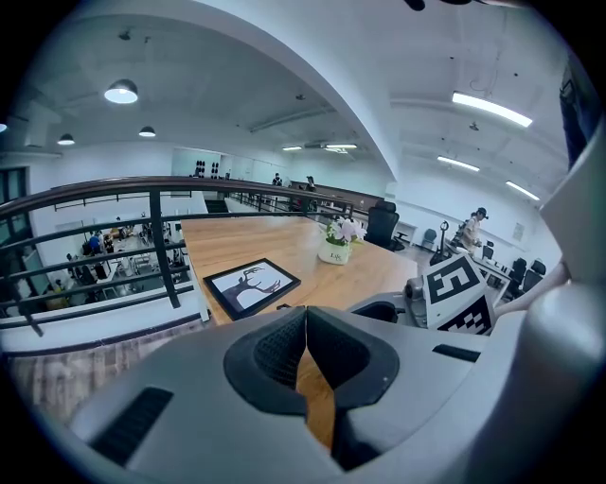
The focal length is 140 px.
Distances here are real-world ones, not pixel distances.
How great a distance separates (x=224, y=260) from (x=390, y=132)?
13.653 ft

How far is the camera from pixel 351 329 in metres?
0.07

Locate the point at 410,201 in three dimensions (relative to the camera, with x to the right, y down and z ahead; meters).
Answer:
(3.785, -1.325, 4.281)

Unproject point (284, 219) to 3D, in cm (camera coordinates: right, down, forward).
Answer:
(-14.3, -15.0, 108.5)

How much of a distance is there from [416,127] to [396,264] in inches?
171.58

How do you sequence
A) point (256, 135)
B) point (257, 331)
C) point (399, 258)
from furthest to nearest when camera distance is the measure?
point (256, 135) > point (399, 258) > point (257, 331)

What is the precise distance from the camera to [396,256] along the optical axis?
0.80 m

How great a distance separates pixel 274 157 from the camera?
5714 millimetres

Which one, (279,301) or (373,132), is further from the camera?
(373,132)

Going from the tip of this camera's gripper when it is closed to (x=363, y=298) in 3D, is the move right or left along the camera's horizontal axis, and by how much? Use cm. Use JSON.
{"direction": "right", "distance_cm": 16.7}

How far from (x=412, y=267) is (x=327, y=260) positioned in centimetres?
55.6

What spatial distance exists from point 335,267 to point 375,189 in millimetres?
5403

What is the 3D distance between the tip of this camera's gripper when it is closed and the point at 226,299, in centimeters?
24.8

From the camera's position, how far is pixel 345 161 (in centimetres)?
512.8

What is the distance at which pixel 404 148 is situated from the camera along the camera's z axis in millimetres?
3734

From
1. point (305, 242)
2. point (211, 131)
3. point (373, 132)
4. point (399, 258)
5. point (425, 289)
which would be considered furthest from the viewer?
point (211, 131)

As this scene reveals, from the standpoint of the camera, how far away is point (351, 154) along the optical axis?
16.301 feet

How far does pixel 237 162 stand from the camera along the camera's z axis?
5.31 metres

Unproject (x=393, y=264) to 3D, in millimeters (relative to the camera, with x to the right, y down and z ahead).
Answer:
(481, 134, 684)

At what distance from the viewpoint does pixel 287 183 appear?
5885mm

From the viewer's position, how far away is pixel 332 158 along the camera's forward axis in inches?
208.16

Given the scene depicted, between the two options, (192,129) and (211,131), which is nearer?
(192,129)

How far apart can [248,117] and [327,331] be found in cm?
593.7

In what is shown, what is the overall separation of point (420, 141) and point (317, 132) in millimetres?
3436

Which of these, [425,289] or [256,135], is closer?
[425,289]

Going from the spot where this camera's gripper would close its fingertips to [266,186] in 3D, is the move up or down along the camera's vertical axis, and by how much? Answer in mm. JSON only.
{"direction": "up", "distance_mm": 469}

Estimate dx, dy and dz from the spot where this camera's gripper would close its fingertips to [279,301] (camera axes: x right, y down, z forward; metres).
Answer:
(-0.062, 0.092, 0.207)
